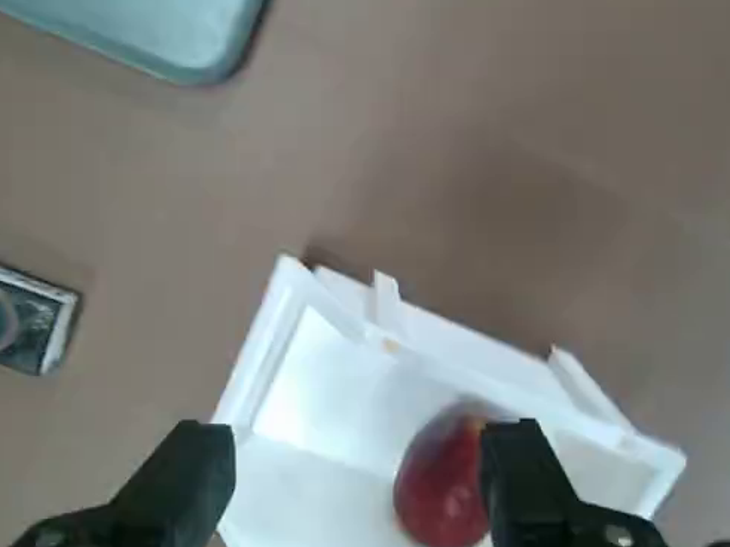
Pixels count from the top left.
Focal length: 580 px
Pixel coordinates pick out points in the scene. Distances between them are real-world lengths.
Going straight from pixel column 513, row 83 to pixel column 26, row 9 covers 0.288 m.
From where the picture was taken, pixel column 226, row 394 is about 0.340 m away.
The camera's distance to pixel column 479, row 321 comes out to 0.387 m.
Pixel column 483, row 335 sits 0.390 m from the camera.
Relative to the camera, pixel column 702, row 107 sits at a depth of 0.350 m.
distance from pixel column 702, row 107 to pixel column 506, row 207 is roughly 0.140 m
